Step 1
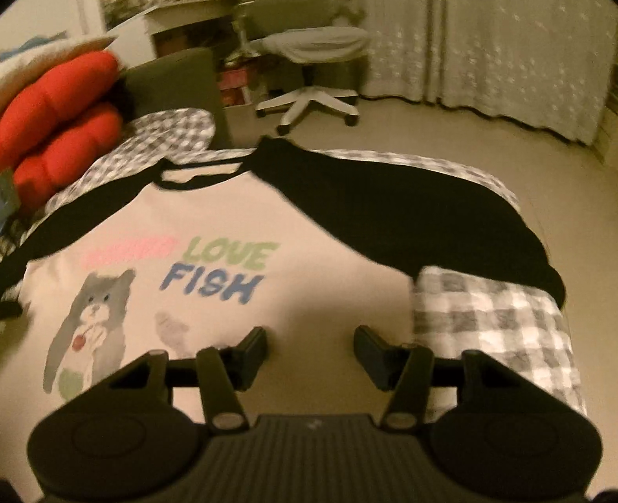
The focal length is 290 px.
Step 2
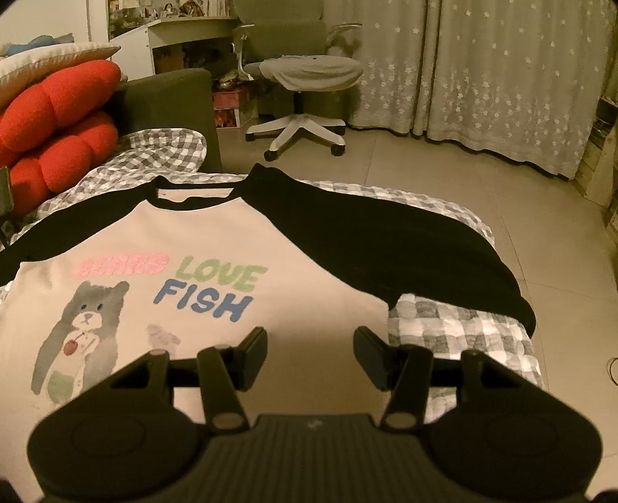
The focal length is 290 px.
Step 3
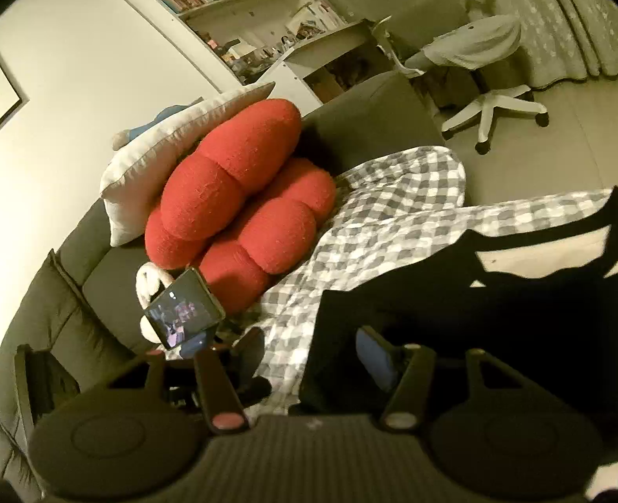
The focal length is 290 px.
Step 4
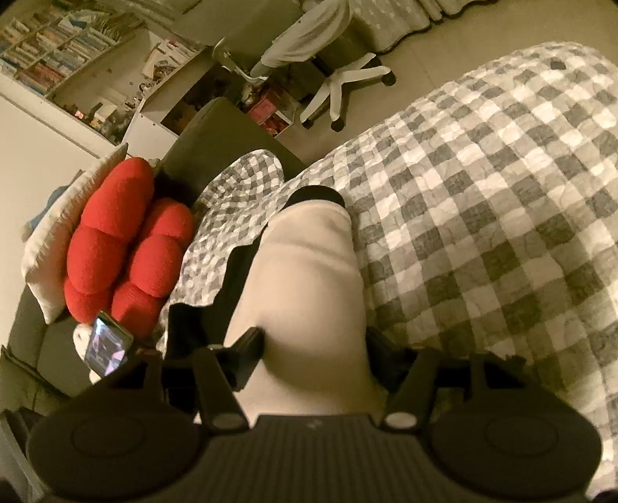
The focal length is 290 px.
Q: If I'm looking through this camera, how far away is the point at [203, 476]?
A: About 3.8 cm.
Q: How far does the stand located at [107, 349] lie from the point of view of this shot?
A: About 41.0 cm.
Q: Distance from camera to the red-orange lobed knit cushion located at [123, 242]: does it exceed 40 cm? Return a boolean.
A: True
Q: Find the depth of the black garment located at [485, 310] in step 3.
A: About 17.1 cm.
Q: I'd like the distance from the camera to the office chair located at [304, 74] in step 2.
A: About 108.1 cm.
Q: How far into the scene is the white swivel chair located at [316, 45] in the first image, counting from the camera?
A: About 100.1 cm.
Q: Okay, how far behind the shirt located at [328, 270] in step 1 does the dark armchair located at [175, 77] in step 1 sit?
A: About 30.5 cm.
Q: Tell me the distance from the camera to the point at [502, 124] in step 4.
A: About 15.7 cm.
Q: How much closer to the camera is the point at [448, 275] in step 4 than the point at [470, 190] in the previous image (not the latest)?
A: 79.1 cm.
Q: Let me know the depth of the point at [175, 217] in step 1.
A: About 26.7 cm.
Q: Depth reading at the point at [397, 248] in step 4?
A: About 18.3 cm.
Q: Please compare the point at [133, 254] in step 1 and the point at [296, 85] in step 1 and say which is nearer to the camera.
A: The point at [133, 254] in step 1.
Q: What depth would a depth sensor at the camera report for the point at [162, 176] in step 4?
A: About 59.2 cm.
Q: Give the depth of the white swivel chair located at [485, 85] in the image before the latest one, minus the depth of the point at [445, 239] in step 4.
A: 86.2 cm.
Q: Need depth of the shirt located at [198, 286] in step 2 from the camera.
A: About 23.0 cm.
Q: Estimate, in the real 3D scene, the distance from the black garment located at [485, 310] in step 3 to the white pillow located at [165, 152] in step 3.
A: About 48.1 cm.
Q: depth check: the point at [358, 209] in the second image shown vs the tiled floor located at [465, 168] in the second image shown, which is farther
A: The tiled floor located at [465, 168] in the second image shown.
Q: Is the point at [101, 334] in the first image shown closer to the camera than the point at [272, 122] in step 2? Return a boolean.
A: True
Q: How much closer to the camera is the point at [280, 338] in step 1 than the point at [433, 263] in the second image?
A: 7.3 cm.
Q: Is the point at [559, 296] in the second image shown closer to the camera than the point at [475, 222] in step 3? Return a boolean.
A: False
